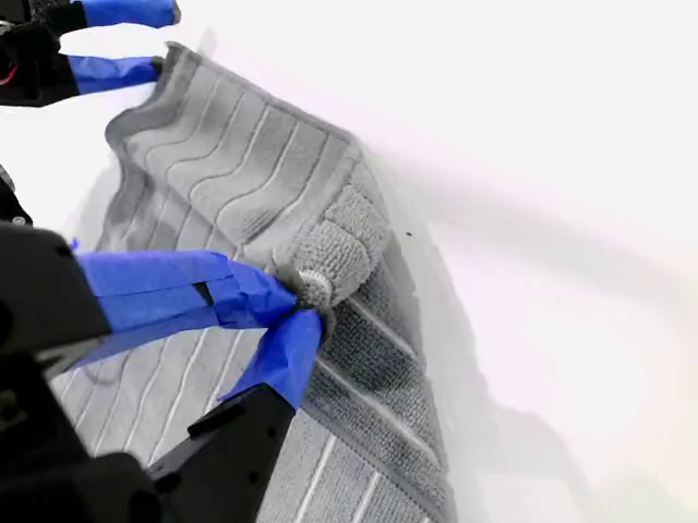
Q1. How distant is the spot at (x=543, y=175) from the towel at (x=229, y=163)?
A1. 13.4 cm

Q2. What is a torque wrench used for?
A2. It tightens a bolt or nut to a specific, measured torque.

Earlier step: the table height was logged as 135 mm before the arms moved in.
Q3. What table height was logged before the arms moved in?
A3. 135 mm

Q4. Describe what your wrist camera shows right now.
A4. A grey striped cloth lies on a plain white surface, with part of it bunched and folded over. Black gripper fingers wrapped in blue tape are pinching it near the middle of the view, and another pair of blue-taped fingers is at the cloth's upper corner.

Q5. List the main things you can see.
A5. Grey striped cloth, black grippers with blue tape, white surface

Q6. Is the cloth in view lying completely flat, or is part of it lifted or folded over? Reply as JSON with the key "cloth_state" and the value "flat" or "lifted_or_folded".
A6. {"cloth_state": "lifted_or_folded"}

